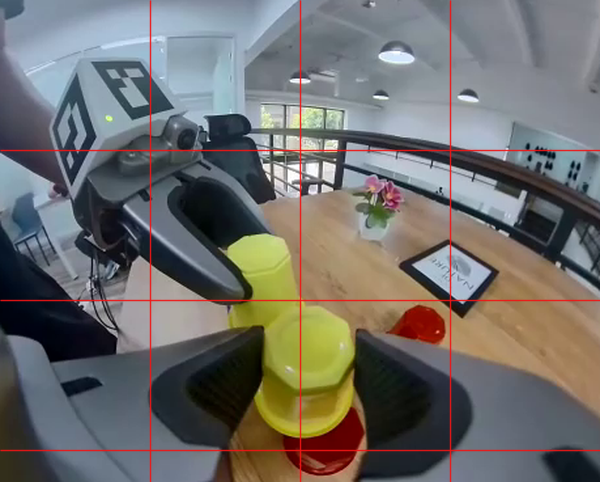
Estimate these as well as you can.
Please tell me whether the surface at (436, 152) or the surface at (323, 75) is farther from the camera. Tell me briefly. I think the surface at (323, 75).
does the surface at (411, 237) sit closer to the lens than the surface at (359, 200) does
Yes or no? Yes.
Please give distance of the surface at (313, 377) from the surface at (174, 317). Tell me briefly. That's roughly 0.281 m.
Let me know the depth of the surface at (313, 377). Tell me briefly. 0.079 m.
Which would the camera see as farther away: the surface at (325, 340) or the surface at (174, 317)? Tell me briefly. Farther: the surface at (174, 317)
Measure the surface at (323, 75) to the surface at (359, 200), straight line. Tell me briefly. About 5.665 m.
